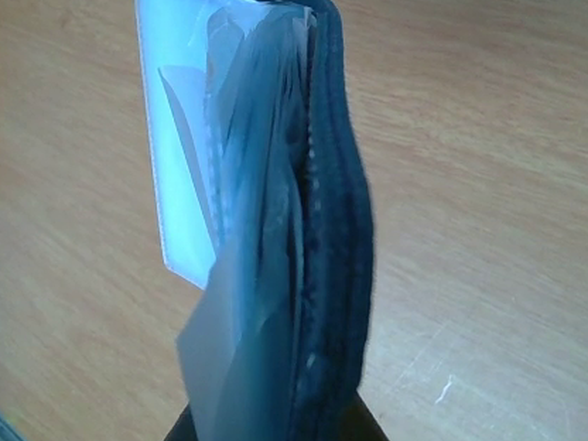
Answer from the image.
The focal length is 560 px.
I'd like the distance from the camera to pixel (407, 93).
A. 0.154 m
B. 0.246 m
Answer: B
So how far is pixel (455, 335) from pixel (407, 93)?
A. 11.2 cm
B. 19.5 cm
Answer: A
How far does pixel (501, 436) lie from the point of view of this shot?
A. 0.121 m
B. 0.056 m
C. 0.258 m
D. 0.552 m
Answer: C
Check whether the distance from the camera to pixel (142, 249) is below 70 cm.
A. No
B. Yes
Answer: B
